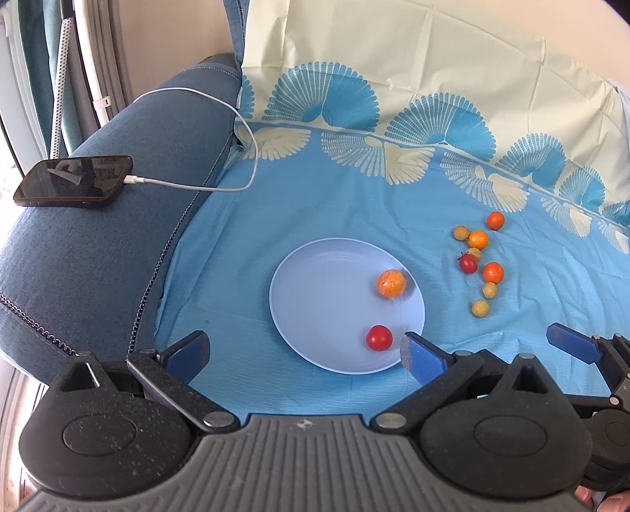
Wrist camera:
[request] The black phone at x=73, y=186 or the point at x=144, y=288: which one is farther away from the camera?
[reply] The point at x=144, y=288.
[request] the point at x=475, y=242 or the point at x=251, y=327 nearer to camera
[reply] The point at x=251, y=327.
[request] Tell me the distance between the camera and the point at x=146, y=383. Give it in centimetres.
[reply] ~7.2 cm.
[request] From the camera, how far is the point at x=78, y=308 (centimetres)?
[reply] ~19.7 cm.
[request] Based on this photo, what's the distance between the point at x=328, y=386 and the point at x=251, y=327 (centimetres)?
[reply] ~11.2 cm.
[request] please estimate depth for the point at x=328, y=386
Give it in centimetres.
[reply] ~29.3 cm.
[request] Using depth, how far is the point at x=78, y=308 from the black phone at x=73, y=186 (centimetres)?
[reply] ~13.1 cm.
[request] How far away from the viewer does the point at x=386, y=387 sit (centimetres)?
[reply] ~28.6 cm.
